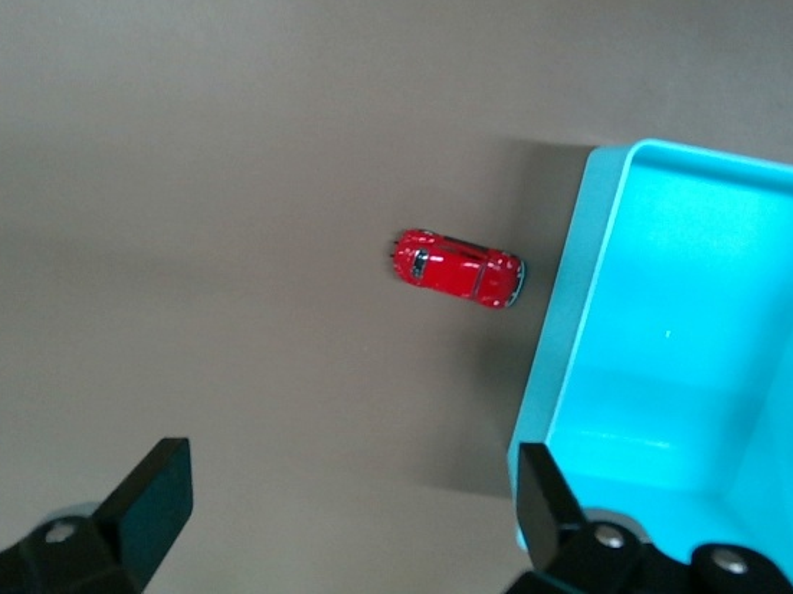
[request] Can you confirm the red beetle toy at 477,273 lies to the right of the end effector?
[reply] yes
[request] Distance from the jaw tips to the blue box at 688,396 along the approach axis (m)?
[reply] The blue box at 688,396: 0.315 m.
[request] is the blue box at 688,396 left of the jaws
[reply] no
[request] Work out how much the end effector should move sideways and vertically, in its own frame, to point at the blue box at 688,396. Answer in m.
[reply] It's 0.273 m to the right and 0.107 m down in the gripper's frame.
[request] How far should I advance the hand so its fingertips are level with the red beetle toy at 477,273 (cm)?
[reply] I'd say 27.0 cm.
